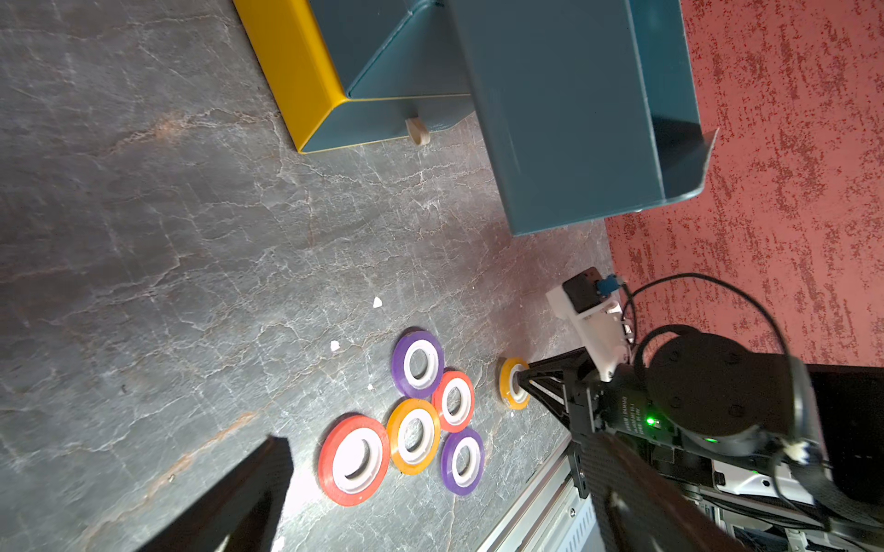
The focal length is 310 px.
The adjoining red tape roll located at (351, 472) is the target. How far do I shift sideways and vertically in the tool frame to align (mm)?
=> Left: 64mm and down: 137mm
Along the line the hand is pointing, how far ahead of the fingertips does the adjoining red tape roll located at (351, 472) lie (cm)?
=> Approx. 7.9cm
